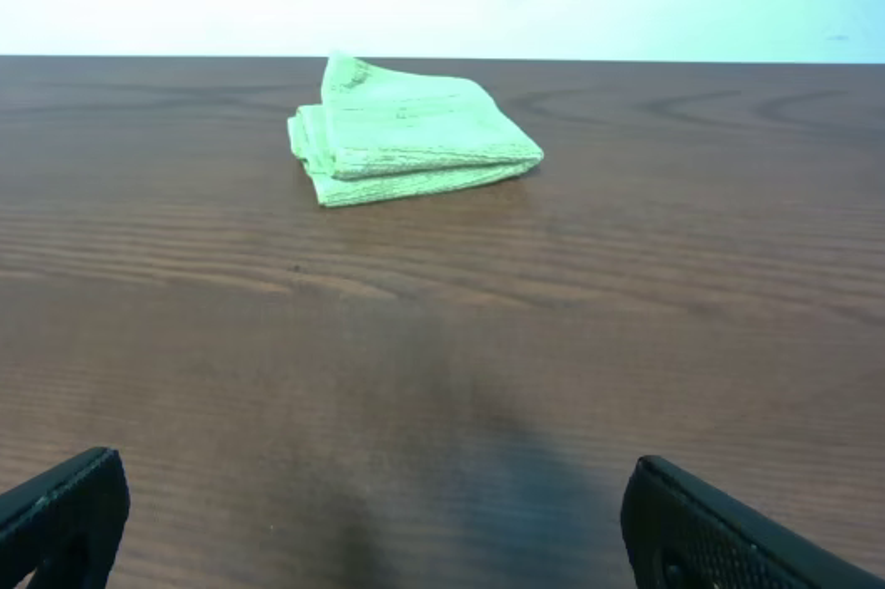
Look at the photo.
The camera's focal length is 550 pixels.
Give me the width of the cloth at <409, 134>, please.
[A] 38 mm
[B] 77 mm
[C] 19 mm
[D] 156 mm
[D] 156 mm
